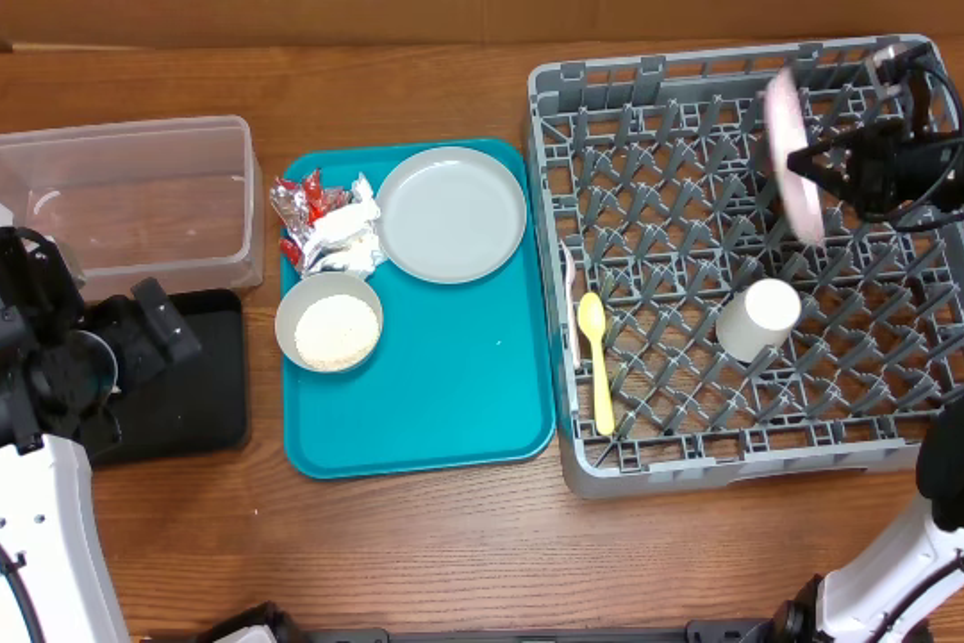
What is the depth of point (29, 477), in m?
0.411
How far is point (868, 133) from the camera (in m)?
0.681
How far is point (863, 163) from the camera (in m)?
0.689
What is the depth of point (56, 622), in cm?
39.2
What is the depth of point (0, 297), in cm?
47.8
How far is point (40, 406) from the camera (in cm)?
42.7
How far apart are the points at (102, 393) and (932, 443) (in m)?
0.559
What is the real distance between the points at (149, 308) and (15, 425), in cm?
22.1
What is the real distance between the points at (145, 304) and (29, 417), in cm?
21.9
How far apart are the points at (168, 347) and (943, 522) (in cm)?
55.8
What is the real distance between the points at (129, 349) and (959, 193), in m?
0.659
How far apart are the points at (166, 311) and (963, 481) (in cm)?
56.0
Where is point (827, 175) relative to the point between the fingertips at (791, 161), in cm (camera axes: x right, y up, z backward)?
2.9, -1.5, 1.0
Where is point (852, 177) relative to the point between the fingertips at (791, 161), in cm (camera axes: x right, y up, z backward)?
3.5, -2.4, 4.9
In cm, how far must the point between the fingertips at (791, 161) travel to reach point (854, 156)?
6.6
